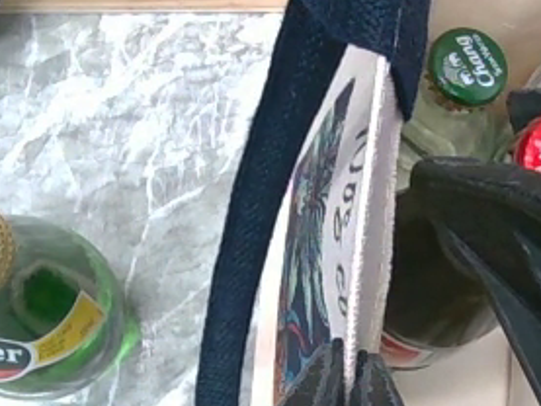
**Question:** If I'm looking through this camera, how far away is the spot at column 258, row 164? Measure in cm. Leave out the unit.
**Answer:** 19.0

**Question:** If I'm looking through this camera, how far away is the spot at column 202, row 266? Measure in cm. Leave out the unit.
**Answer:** 38.7

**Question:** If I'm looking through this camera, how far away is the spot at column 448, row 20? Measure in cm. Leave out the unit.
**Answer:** 28.5

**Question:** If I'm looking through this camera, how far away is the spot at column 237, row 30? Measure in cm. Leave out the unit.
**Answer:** 42.3

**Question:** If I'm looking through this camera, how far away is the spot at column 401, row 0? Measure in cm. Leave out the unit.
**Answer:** 14.2

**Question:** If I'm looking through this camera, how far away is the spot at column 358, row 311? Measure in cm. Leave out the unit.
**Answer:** 13.4

